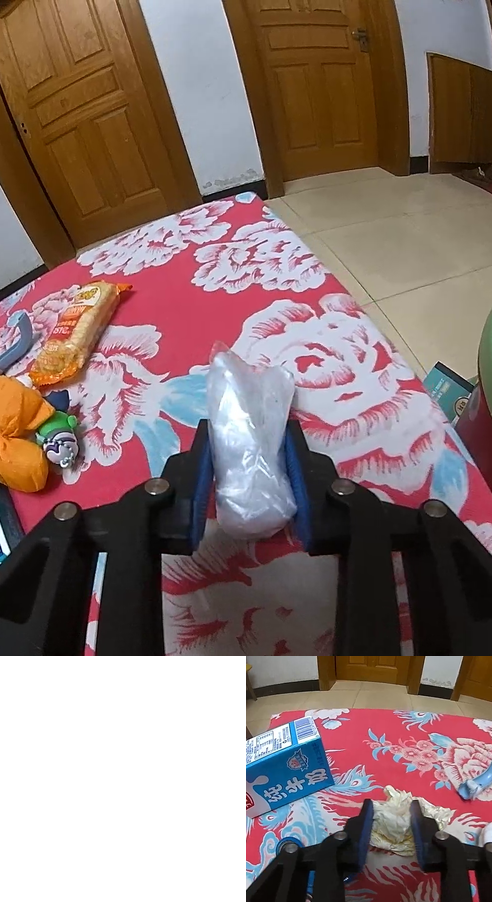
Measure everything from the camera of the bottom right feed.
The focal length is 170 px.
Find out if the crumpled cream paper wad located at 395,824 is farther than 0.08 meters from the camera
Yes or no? Yes
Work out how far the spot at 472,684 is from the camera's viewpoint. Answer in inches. 54.3
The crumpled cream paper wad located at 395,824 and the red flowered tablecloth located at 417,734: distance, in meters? 0.146
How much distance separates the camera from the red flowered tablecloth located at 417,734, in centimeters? 21.9
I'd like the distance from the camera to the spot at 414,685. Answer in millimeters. 1351
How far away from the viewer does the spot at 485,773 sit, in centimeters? 16.3
